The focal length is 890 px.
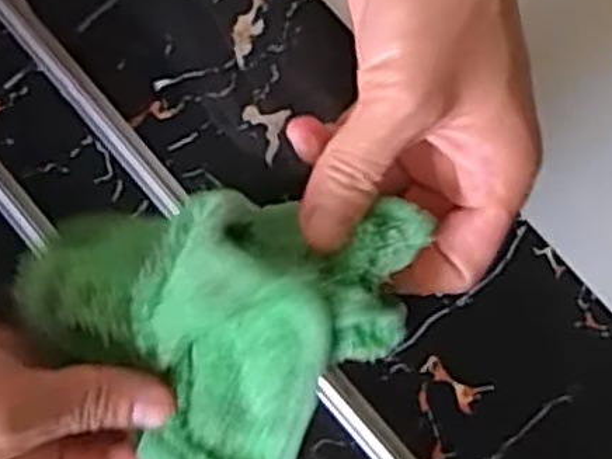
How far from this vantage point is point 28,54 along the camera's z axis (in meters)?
0.418

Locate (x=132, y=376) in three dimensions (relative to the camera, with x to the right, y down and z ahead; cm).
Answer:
(-5.7, 4.8, 29.1)

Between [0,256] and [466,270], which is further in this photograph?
[0,256]

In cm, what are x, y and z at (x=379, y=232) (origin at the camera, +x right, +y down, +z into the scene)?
(2.2, 0.1, 26.9)

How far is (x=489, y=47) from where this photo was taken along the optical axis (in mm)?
250

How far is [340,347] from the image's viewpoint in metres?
0.268

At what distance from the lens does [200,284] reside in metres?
0.267

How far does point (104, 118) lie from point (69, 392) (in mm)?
166

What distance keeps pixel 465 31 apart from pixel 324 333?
0.309ft

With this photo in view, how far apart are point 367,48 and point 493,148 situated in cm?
4.7

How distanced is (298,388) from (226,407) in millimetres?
26

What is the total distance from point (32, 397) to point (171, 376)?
45 mm

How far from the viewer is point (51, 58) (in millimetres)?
414

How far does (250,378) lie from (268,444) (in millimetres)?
21

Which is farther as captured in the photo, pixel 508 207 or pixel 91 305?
pixel 91 305

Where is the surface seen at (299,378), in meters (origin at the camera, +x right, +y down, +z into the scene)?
(-0.002, 0.045, 0.269)

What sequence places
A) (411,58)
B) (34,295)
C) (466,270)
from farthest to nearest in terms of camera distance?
(34,295) → (466,270) → (411,58)

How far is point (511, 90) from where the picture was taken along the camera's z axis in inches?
10.15

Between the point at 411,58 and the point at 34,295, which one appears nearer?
the point at 411,58

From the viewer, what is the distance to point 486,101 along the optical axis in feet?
0.840

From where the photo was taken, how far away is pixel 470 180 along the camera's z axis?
271 mm

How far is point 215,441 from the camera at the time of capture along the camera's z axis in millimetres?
282

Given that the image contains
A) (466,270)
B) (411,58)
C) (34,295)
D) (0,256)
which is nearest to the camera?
(411,58)
